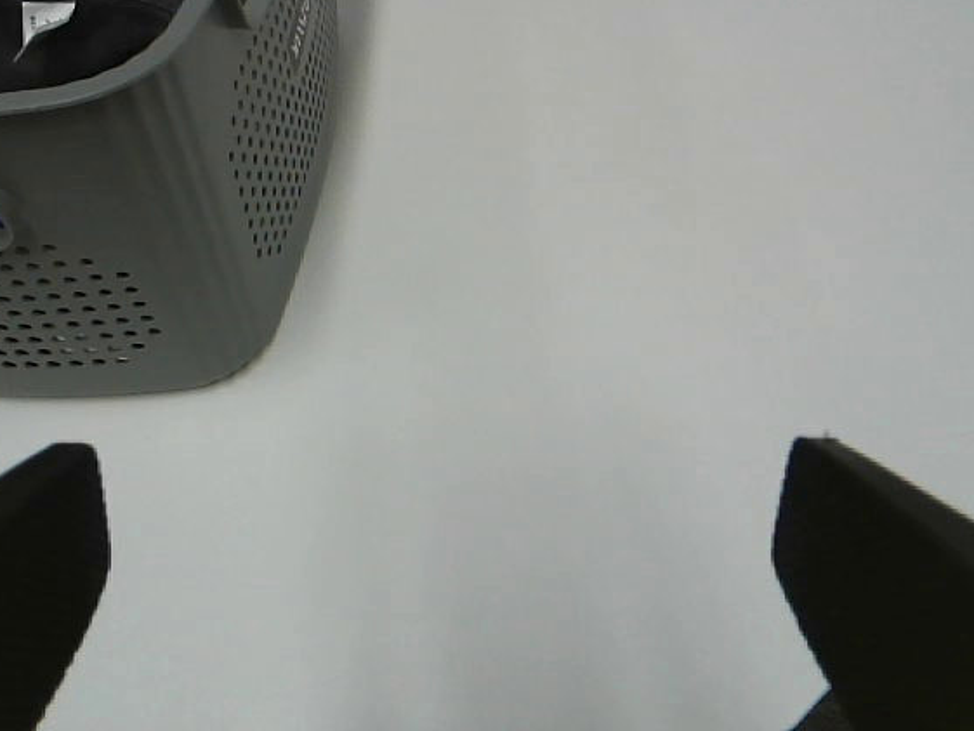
### Scanning the photo from its left edge to its right, does the centre come before or after the small white label at <46, 18>?
after

### For a person standing where the camera is and facing the same way, which hand, right or left, is nearer to the small white label at <46, 18>?
left

